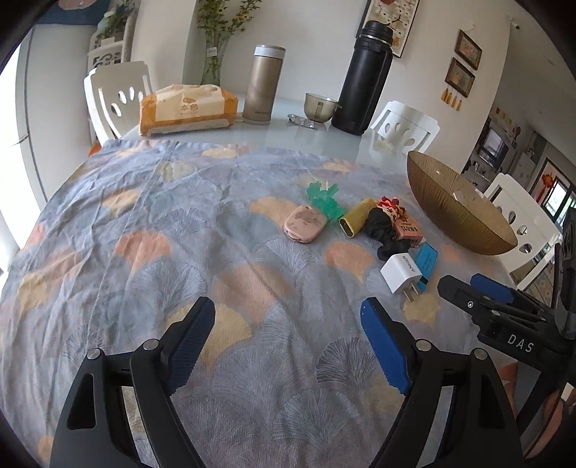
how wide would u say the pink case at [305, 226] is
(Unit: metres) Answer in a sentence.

For the pink case at [305, 226], the width is 0.035 metres.

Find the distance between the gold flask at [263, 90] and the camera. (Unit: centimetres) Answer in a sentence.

The depth of the gold flask at [263, 90] is 40.7 centimetres.

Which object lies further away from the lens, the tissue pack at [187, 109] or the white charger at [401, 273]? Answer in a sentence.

Comparing how far the tissue pack at [187, 109] and the white charger at [401, 273] are from the camera, the farther is the tissue pack.

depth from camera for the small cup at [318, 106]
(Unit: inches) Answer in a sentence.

The small cup at [318, 106] has a depth from the camera of 21.7 inches.

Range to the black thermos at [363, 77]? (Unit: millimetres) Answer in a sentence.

Measured from the camera, the black thermos at [363, 77] is 470 millimetres away.

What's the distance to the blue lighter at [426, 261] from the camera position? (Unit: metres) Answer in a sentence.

Measured from the camera, the blue lighter at [426, 261] is 0.212 metres away.

